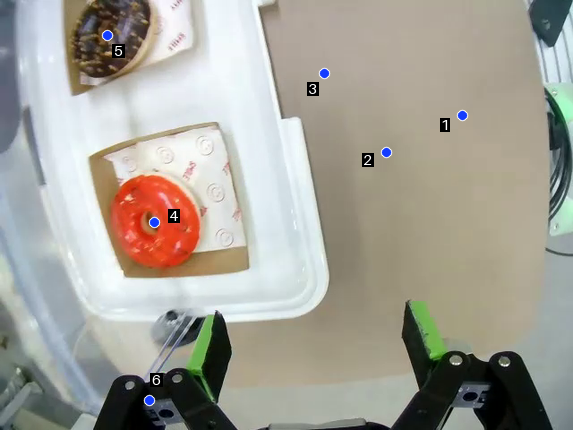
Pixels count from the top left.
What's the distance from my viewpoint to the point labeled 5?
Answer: about 22.9 centimeters
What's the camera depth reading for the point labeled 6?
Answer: about 9.2 centimeters
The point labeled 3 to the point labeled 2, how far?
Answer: about 8.7 centimeters
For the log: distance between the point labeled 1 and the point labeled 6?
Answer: about 30.2 centimeters
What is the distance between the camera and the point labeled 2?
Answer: about 27.2 centimeters
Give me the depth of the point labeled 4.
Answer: about 28.9 centimeters
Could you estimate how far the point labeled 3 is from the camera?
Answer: about 25.6 centimeters
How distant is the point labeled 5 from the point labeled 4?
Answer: about 18.3 centimeters
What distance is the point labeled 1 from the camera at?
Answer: about 25.1 centimeters
